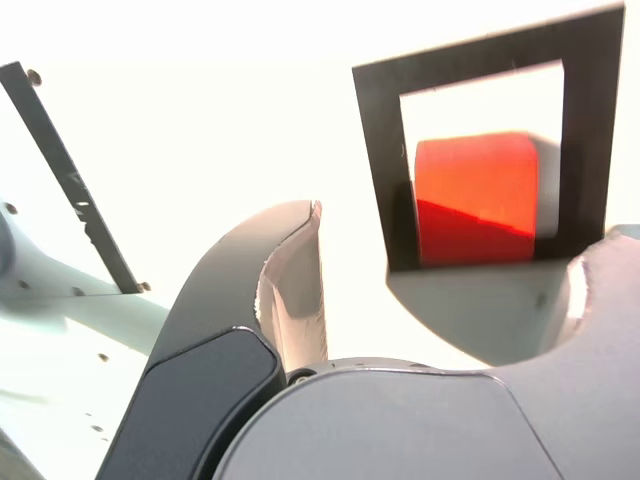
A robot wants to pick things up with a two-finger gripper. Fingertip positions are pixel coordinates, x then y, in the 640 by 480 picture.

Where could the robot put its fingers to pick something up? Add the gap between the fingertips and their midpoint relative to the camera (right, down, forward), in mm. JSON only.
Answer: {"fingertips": [[393, 198], [553, 188]], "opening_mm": 65, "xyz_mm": [65, -20, 168]}

